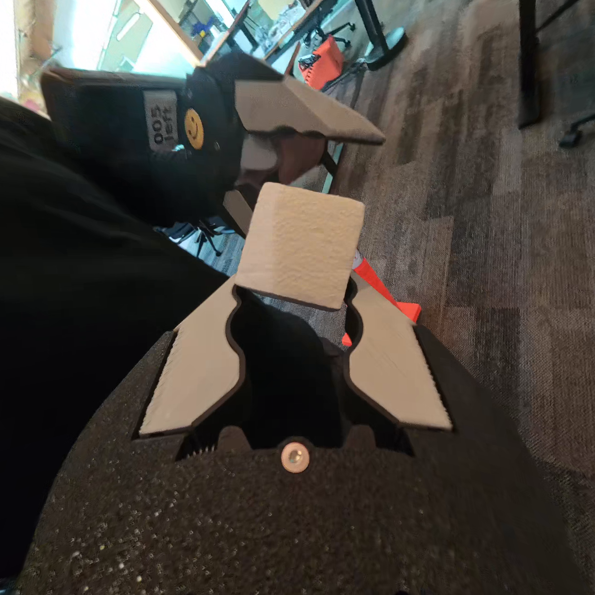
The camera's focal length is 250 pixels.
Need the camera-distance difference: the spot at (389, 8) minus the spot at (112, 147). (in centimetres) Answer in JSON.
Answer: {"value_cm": 261.5}
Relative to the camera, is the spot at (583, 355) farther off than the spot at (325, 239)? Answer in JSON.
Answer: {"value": true}
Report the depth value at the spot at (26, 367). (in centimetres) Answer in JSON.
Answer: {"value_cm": 16.4}
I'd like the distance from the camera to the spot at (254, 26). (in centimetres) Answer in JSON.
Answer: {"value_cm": 281.3}
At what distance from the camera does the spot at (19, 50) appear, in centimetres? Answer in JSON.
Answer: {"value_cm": 432.5}
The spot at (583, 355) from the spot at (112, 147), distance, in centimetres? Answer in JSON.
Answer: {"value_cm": 123.7}
